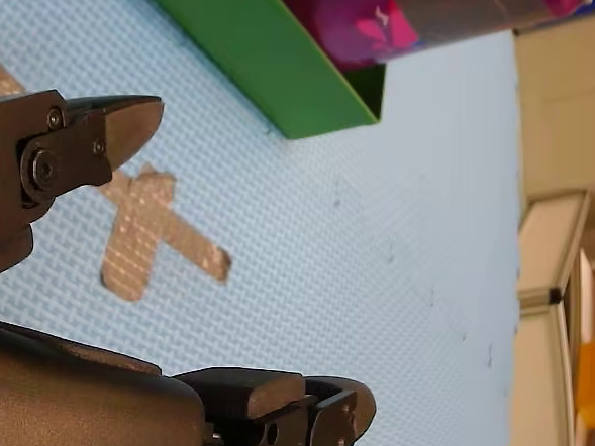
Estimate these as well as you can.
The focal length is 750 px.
The distance from the camera to point [259, 240] is 30 centimetres.
The distance from the camera to point [528, 237] is 140 centimetres.
The distance from the camera to point [499, 336] is 52 centimetres.
